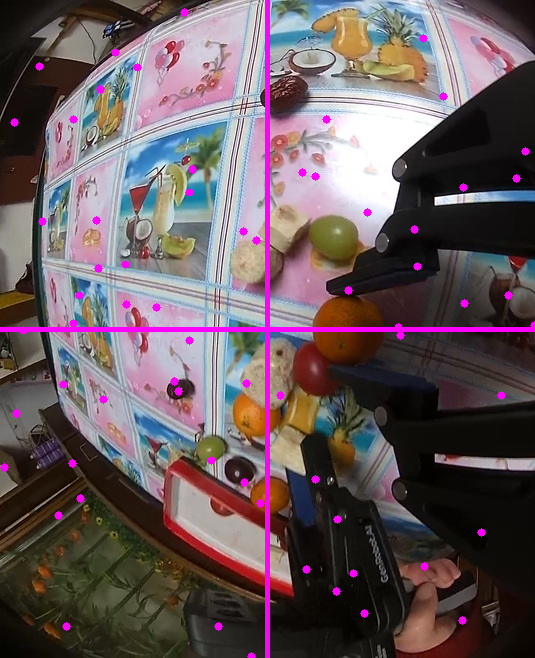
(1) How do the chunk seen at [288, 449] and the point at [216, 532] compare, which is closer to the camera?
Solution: the chunk seen at [288, 449]
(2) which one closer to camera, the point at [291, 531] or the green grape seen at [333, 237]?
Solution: the green grape seen at [333, 237]
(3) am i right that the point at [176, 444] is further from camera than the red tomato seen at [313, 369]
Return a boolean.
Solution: true
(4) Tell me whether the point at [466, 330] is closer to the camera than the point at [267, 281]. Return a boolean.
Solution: true
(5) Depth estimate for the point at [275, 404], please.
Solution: 151 mm
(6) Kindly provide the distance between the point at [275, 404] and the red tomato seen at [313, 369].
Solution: 36 mm
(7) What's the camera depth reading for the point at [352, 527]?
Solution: 87 mm
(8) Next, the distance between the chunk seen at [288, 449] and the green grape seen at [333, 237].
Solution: 139 mm
